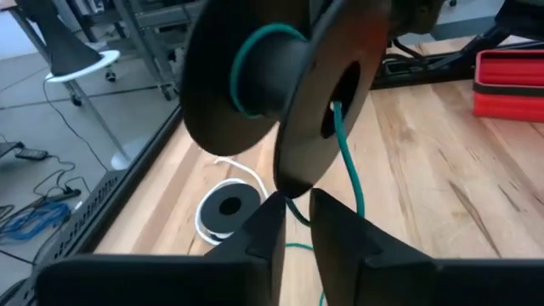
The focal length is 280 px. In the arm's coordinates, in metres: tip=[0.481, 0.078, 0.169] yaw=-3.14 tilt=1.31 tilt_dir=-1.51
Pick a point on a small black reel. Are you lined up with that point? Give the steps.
Small black reel: at (291, 53)
Spot straight below the gripper: (299, 203)
Gap right in the picture ≈ 0.007 m, ignoring height (the point only appears left of the landing spot because of the viewpoint)
Gap up in the picture ≈ 0.010 m
Picture right, in the arm's axes = (cos(yaw), sin(yaw)) = (cos(-3.14), sin(-3.14)) = (-1.000, -0.002)
Picture up, in the arm's axes = (-sin(yaw), cos(yaw)) = (0.002, -1.000)
Move = gap right × picture right + gap up × picture up = 0.007 × (-1.000, -0.002) + 0.010 × (0.002, -1.000) = (-0.007, -0.010) m
Target = tip + move = (0.481, 0.078) + (-0.007, -0.010) = (0.474, 0.068) m
Length of the move = √((-0.007)² + (-0.010)²) = 0.012 m
Lined up (within 0.02 m)? 0.012 < 0.02, so yes
